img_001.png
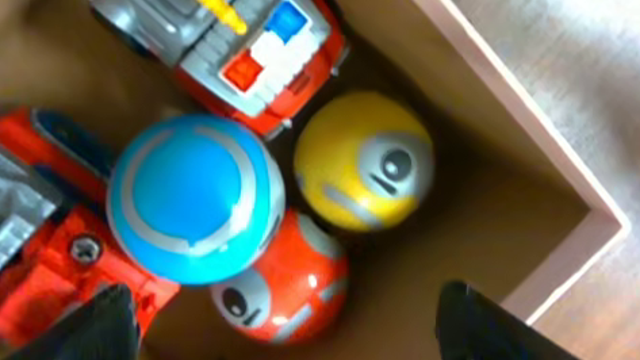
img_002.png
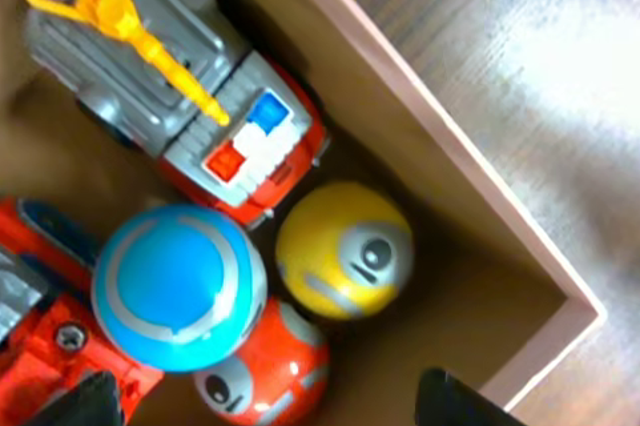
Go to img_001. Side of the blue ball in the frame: left.
